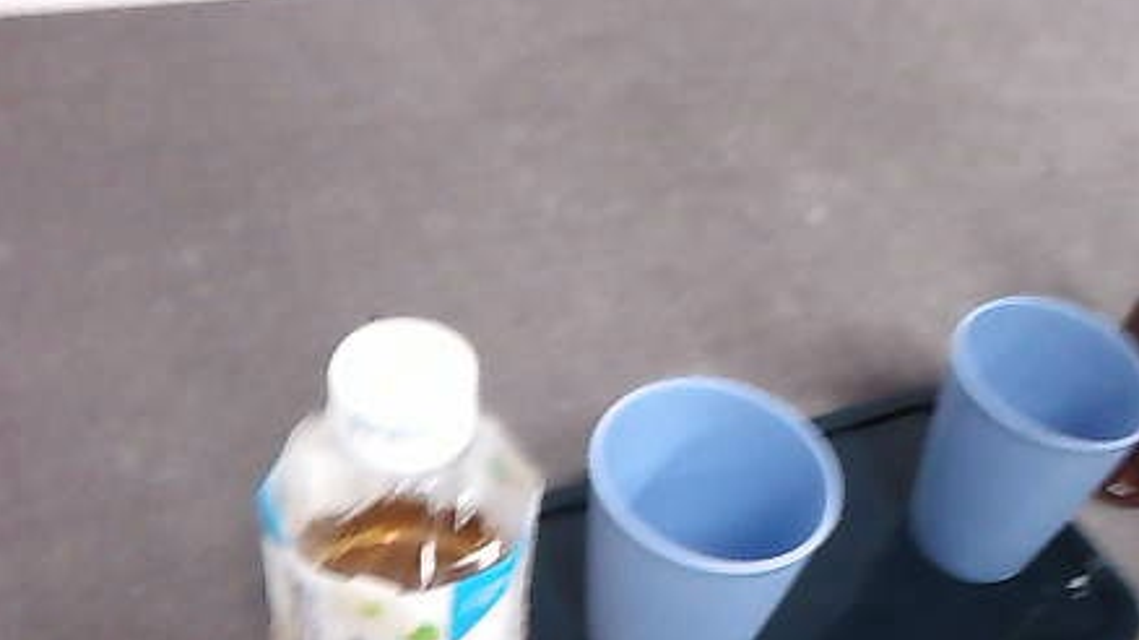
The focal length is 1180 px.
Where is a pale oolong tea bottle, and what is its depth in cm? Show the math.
Location: (404, 597)
Opposite edges: (265, 584), (524, 616)
Size in the image = √((524 − 265)² + (616 − 584)²) = 261 px
True size ≈ 6.2 cm
Depth = focal length × true size / size in the image = 1180 × 6.2 / 261 = 28.0 cm
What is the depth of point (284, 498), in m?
0.267
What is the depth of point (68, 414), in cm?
48.1
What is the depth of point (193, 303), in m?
0.536
